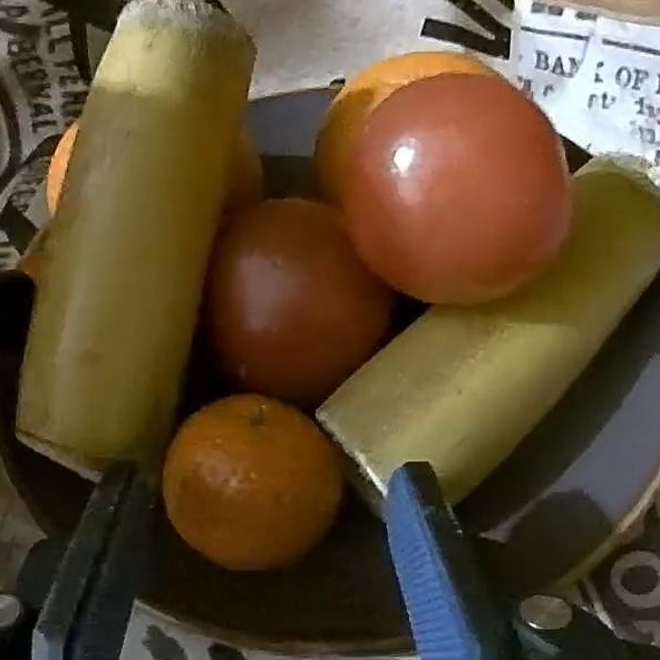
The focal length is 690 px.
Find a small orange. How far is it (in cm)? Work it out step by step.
Location: (249, 484)
Endpoints: (173, 438), (329, 528)
Size in the image = sqrt((329 - 173)**2 + (528 - 438)**2) = 180 px
Actual size ~ 3.7 cm
Depth = focal length * actual size / size in the image = 690 * 3.7 / 180 = 14.2 cm
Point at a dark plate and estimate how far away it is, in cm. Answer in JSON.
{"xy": [564, 500], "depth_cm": 13.8}
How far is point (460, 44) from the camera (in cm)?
25.6
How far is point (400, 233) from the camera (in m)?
0.130
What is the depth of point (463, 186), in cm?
12.0
